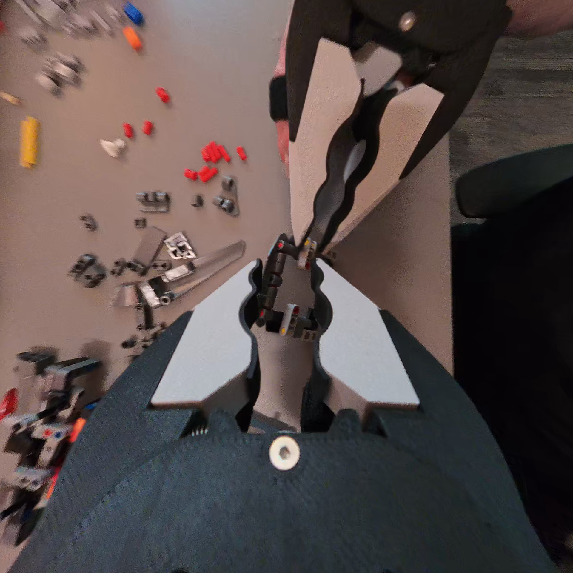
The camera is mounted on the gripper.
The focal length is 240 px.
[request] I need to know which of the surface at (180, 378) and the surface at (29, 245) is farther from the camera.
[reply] Farther: the surface at (29, 245)
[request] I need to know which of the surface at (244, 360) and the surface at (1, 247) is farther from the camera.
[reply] Farther: the surface at (1, 247)
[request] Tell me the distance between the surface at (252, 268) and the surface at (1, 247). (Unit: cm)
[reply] About 24.4 cm, straight-line.
